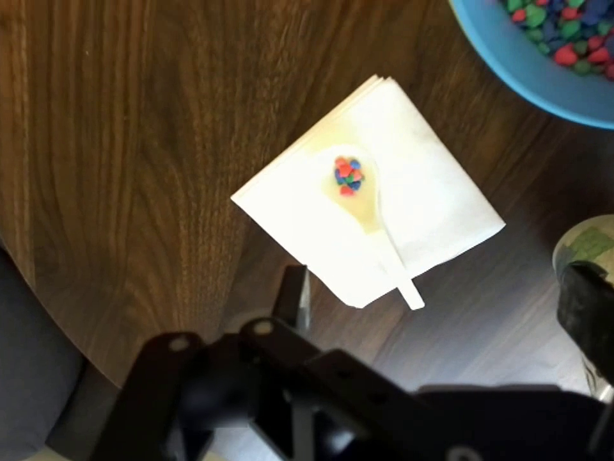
Need depth of the round wooden table at (91, 159) from the camera.
Around 303 millimeters.
What depth would a depth sensor at the camera report for the white spoon at (373, 221)?
291 millimeters from the camera.
How far off is the surface at (327, 228) from whoever took this picture?
About 309 millimeters.
What's the distance from my viewpoint to the folded white napkin at (437, 180)?
Roughly 278 millimeters.
What's the depth to the surface at (378, 202)?
The depth is 290 millimeters.
So how far away from us is the surface at (423, 104) in this picture?
The camera is 255 millimeters from the surface at (423, 104).
How far is the white spoon at (373, 221) located from the surface at (121, 416)?
The distance is about 220 millimeters.
